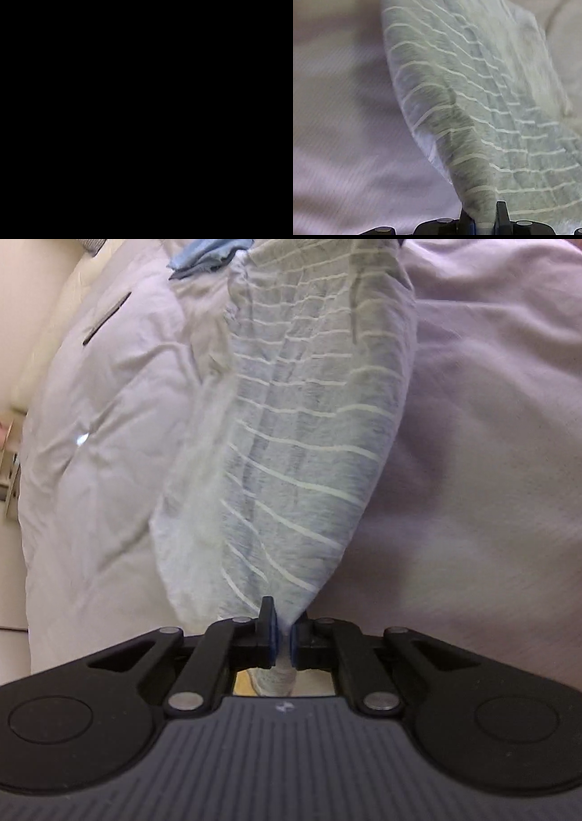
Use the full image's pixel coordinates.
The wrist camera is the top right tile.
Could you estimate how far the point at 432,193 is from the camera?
0.805ft

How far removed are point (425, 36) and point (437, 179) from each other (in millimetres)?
128

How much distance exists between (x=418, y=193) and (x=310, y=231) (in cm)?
10.0

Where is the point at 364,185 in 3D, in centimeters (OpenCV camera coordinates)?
(-6.3, 5.6, 23.1)

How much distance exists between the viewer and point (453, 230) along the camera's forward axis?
9.9cm

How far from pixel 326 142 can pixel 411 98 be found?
120 mm

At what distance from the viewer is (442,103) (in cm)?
15.7

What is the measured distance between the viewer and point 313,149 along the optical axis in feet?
0.765

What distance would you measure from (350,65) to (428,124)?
0.162m

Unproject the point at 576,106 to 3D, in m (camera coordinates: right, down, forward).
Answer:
(0.183, -0.017, 0.346)

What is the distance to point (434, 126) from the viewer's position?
15.2 cm

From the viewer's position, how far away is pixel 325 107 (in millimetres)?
252

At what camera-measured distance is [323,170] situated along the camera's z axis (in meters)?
0.228

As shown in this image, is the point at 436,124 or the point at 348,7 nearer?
the point at 436,124

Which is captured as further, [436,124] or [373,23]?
[373,23]

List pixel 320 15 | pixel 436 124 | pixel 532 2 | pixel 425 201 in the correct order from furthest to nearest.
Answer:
pixel 532 2
pixel 320 15
pixel 425 201
pixel 436 124

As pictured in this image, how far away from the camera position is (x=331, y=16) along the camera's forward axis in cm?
30.3
